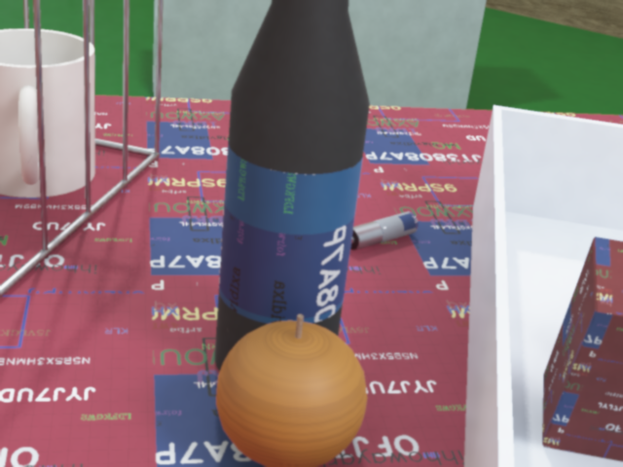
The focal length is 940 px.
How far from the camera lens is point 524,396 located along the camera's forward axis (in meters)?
0.455

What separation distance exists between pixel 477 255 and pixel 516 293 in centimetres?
3.3

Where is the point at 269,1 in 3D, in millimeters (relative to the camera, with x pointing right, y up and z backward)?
(-111, 606, -2441)

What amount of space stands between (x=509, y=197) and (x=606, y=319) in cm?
28.5

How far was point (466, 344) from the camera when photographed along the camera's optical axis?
496 mm

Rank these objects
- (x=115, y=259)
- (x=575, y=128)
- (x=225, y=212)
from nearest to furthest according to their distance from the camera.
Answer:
1. (x=225, y=212)
2. (x=115, y=259)
3. (x=575, y=128)

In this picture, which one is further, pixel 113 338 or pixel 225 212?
pixel 113 338

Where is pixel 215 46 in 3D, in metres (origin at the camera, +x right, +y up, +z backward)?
(-0.254, 0.496, -2.474)

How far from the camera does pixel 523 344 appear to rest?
496 millimetres

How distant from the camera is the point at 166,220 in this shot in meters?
0.587

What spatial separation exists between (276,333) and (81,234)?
218 mm

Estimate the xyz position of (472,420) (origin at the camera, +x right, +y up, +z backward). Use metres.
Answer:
(0.070, -0.082, -0.407)

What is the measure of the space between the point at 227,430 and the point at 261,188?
0.332 feet

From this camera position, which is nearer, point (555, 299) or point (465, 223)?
point (555, 299)

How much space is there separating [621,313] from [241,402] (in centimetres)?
15.1

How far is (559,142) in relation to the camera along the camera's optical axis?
2.013ft

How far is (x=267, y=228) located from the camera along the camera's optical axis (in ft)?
1.315

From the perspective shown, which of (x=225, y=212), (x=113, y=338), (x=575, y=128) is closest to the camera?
(x=225, y=212)

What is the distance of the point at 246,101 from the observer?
0.385 m

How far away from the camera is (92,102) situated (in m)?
0.607

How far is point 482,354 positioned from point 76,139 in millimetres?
312

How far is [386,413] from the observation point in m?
0.437
